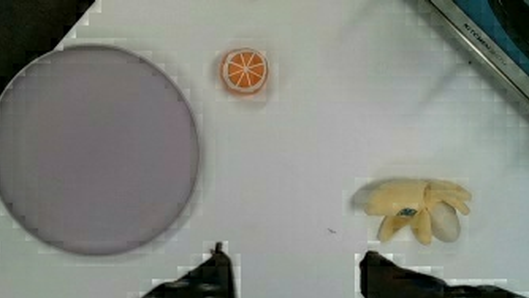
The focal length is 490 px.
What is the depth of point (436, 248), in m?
0.551
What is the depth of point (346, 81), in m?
0.552
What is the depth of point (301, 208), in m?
0.546
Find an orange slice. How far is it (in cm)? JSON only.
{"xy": [244, 70], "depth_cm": 54.0}
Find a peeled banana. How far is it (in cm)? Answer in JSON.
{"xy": [418, 208], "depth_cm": 54.0}
